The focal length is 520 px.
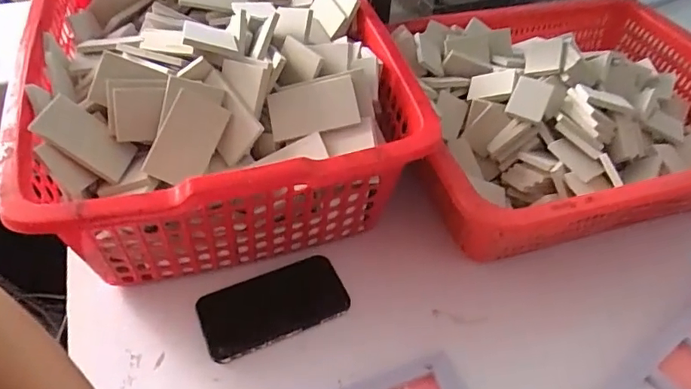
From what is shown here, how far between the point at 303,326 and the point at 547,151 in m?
0.317

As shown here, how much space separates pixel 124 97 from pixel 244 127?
118 millimetres

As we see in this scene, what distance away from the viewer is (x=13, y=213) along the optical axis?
39.5cm

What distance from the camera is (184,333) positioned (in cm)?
52.3

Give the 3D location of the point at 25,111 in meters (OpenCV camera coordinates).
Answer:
(-0.303, -0.079, 0.484)

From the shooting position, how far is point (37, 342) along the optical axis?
0.354 m

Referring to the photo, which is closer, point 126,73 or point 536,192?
point 126,73

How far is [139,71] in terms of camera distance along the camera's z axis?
503 millimetres

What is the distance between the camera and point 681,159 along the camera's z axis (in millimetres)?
620

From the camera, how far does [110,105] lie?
494 millimetres

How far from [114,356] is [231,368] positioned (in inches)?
4.45

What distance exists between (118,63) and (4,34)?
1.228 meters

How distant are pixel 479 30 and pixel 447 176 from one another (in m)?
0.278

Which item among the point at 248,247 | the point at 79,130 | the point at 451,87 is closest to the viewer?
the point at 79,130

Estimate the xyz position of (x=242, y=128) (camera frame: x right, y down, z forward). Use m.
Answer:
(-0.103, -0.066, 0.512)

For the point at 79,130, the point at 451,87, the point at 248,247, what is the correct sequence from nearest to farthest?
the point at 79,130 → the point at 248,247 → the point at 451,87

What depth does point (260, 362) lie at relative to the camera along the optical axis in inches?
20.17

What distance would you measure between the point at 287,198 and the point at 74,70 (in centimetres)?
31.4

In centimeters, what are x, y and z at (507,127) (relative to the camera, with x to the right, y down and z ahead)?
(17.9, -7.6, 57.7)

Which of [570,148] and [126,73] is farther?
[570,148]

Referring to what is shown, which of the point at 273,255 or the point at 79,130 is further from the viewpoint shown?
the point at 273,255

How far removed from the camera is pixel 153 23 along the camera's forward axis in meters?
0.609

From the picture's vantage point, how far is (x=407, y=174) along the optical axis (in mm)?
702
